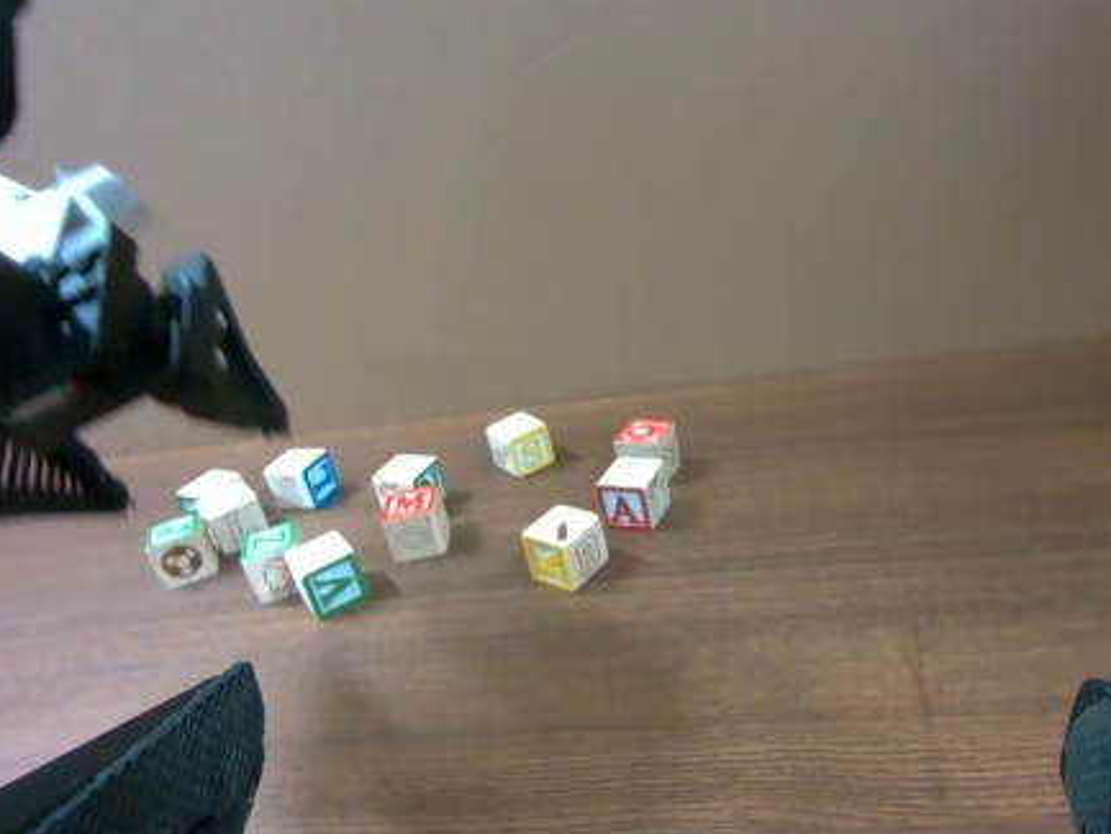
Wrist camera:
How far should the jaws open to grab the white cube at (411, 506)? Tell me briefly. Roughly 3.6 cm.
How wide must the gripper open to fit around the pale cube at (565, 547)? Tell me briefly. About 4.6 cm.
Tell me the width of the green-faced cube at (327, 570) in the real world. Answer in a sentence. It's about 3.2 cm across.
